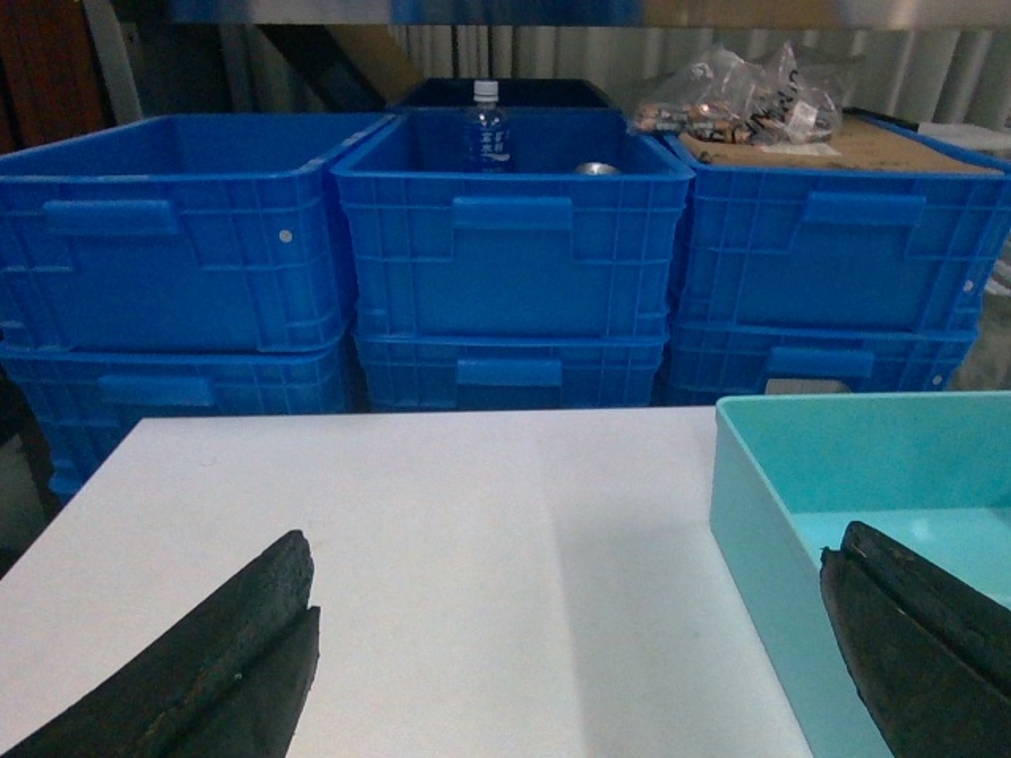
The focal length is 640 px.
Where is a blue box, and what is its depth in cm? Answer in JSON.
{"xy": [539, 251], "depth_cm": 58.0}
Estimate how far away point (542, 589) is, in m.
0.418
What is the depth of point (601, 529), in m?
0.467
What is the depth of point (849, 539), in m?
0.100
